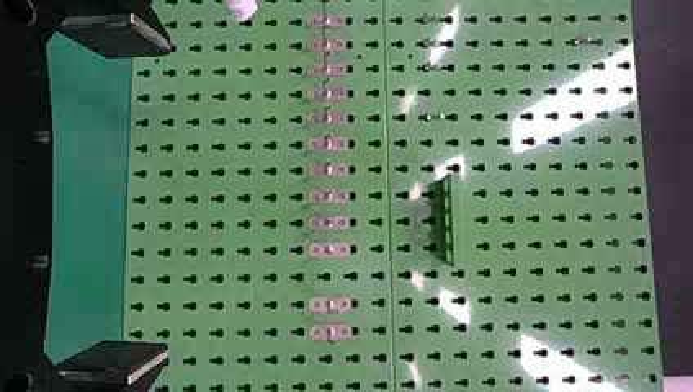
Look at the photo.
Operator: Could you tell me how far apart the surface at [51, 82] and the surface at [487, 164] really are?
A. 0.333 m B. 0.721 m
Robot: B
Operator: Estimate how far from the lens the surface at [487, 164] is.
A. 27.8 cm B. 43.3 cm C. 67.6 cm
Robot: C
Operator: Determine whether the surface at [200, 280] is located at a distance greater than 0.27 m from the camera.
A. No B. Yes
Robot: B
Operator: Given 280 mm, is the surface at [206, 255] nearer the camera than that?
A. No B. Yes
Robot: A
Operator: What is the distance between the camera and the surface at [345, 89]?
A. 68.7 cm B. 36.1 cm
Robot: A
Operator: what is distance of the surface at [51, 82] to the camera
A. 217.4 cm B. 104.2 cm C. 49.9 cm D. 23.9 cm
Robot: C
